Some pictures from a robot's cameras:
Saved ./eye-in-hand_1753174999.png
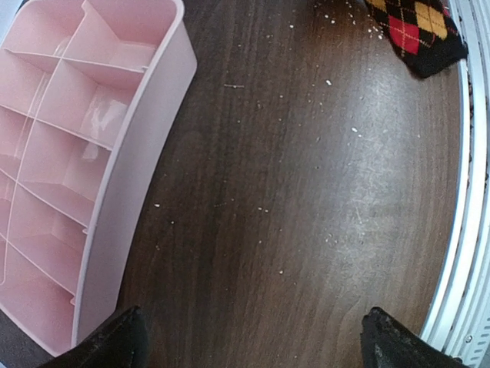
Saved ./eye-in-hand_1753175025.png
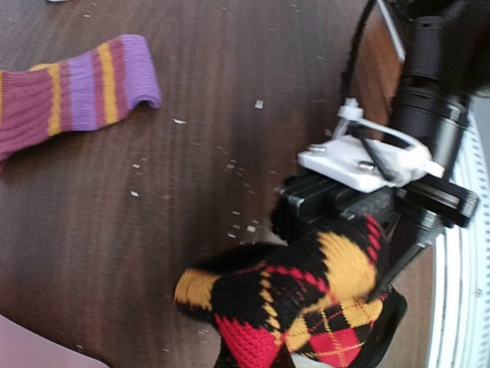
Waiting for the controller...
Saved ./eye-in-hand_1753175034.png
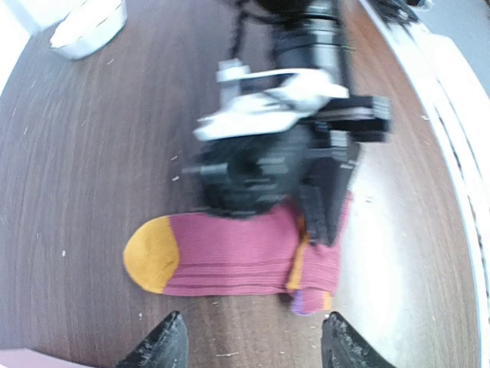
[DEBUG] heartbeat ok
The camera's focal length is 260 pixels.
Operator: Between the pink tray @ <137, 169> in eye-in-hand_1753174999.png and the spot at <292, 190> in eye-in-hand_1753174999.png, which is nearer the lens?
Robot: Of the spot at <292, 190> in eye-in-hand_1753174999.png and the pink tray @ <137, 169> in eye-in-hand_1753174999.png, the one in front from the camera's view is the pink tray @ <137, 169> in eye-in-hand_1753174999.png.
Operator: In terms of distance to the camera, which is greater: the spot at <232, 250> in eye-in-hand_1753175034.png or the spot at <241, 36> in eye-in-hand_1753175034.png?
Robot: Between the spot at <241, 36> in eye-in-hand_1753175034.png and the spot at <232, 250> in eye-in-hand_1753175034.png, the one that lies farther from the camera is the spot at <241, 36> in eye-in-hand_1753175034.png.
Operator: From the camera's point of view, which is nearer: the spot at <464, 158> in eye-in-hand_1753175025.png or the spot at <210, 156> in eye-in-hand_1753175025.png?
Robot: The spot at <464, 158> in eye-in-hand_1753175025.png and the spot at <210, 156> in eye-in-hand_1753175025.png differ in depth, and the closer of them is the spot at <210, 156> in eye-in-hand_1753175025.png.
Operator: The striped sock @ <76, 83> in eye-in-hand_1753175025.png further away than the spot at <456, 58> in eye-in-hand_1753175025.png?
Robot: yes
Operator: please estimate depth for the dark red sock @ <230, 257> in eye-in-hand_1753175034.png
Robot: The dark red sock @ <230, 257> in eye-in-hand_1753175034.png has a depth from the camera of 20.2 centimetres.
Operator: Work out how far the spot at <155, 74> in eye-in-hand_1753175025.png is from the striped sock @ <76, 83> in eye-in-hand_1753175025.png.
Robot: The distance separating the spot at <155, 74> in eye-in-hand_1753175025.png and the striped sock @ <76, 83> in eye-in-hand_1753175025.png is roughly 7.2 centimetres.
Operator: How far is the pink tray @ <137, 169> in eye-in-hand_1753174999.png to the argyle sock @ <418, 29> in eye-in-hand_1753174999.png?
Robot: In the real scene, the pink tray @ <137, 169> in eye-in-hand_1753174999.png and the argyle sock @ <418, 29> in eye-in-hand_1753174999.png are separated by 30.2 centimetres, point to point.
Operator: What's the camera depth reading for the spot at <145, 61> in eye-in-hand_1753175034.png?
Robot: The camera depth at the spot at <145, 61> in eye-in-hand_1753175034.png is 30.5 centimetres.
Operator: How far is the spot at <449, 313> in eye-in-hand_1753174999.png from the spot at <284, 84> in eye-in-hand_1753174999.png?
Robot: As the crow flies, the spot at <449, 313> in eye-in-hand_1753174999.png to the spot at <284, 84> in eye-in-hand_1753174999.png is 29.5 centimetres.
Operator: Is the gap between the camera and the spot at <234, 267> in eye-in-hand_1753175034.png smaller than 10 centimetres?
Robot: no
